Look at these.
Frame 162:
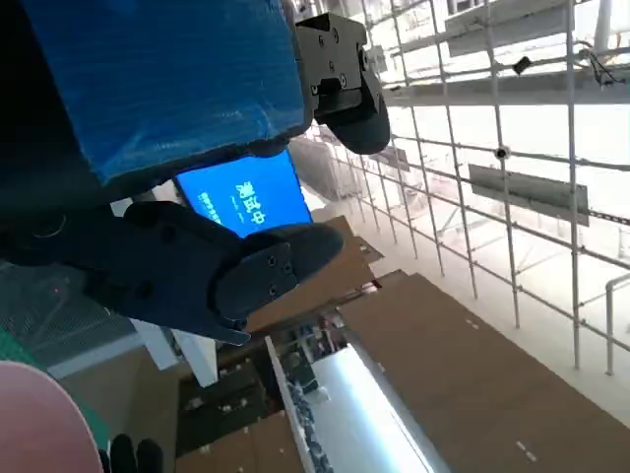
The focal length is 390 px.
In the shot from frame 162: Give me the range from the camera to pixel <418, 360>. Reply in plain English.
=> The camera is 2.83m from pixel <418, 360>.
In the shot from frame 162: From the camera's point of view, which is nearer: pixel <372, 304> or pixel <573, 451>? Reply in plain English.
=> Pixel <573, 451> is closer to the camera.
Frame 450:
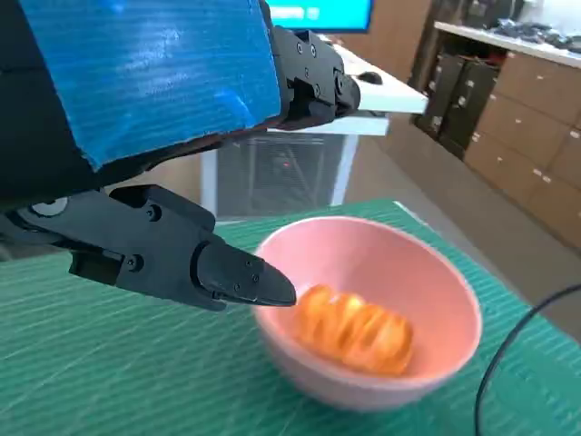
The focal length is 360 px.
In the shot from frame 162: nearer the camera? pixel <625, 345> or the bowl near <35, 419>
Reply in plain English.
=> The bowl near <35, 419> is nearer.
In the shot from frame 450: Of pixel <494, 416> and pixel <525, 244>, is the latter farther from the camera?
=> yes
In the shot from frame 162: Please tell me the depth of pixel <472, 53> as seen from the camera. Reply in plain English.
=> Looks like 2.94m.
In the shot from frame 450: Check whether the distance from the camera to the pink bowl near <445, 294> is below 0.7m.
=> yes
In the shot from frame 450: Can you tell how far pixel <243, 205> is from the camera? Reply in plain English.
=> Pixel <243, 205> sits about 1.49m away.
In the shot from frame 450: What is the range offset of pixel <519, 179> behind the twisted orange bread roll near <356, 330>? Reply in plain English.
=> Approximately 1.74m.
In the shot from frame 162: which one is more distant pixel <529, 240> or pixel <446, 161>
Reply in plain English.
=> Pixel <446, 161> is the farther one.
